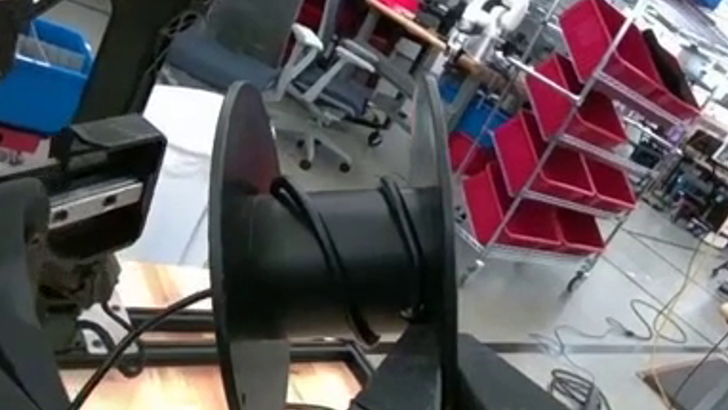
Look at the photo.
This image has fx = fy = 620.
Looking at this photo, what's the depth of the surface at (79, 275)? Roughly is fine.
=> 0.5 m
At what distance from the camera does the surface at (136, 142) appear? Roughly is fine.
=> 0.2 m
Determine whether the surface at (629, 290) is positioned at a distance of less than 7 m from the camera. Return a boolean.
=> true
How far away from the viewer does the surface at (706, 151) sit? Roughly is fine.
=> 5.1 m
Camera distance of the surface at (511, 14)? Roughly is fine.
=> 3.3 m
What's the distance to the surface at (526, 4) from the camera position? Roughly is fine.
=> 3.4 m
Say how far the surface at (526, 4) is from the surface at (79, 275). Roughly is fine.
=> 3.3 m
